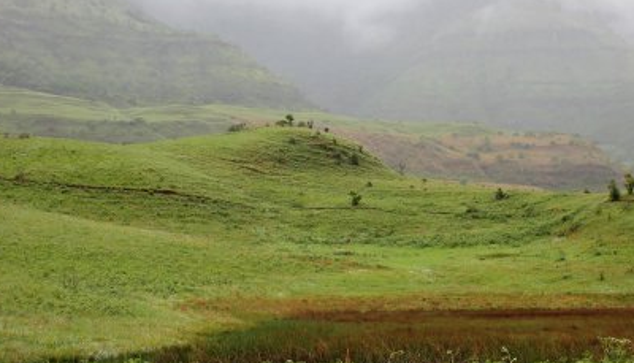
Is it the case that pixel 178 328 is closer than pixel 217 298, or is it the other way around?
pixel 178 328

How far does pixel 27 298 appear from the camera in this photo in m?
38.6

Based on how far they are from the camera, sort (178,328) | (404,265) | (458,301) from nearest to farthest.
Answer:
(178,328), (458,301), (404,265)

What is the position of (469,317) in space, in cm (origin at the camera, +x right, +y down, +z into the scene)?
(797, 709, 3554)

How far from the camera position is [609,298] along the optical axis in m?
46.5

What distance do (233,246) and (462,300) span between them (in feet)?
98.6

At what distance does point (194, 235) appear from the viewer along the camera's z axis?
250 feet

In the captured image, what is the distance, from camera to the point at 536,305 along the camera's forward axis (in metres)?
43.3

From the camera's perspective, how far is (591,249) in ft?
217

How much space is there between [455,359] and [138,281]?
1250 inches

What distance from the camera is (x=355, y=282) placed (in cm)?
5449

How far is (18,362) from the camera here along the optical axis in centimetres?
2464

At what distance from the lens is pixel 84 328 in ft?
107

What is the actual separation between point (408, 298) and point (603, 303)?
12732 millimetres

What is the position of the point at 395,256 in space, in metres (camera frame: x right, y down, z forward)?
(8.21, 7.77, 71.44)

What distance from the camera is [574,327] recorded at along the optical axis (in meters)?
30.0

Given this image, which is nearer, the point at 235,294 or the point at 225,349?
the point at 225,349

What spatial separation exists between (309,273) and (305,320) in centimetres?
2454

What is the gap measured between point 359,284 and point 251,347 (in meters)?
29.3

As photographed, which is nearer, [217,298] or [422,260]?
[217,298]

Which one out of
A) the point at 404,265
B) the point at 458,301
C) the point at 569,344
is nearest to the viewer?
the point at 569,344

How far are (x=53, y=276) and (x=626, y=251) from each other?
49190 mm

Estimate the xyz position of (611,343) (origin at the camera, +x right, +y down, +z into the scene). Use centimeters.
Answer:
(975, 536, 2243)
